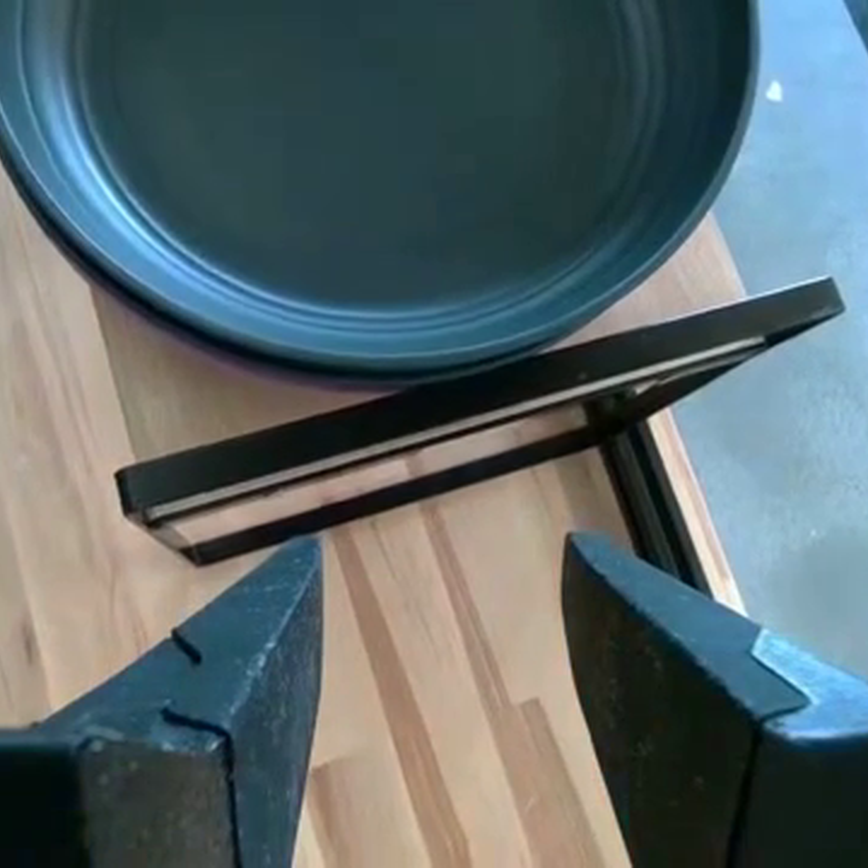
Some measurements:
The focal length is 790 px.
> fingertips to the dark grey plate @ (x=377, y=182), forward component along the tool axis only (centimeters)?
Roughly 11.9 centimeters
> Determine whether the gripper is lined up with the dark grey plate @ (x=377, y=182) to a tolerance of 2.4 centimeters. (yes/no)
No
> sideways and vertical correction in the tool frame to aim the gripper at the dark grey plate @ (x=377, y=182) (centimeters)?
Left 1.0 centimeters, up 4.6 centimeters
